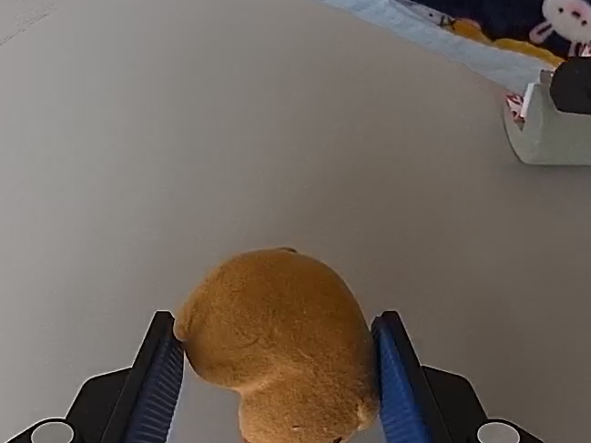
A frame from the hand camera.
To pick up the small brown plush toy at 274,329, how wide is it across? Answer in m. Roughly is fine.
It's about 0.03 metres across.
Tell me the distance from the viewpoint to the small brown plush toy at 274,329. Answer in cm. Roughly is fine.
Somewhere near 10 centimetres.
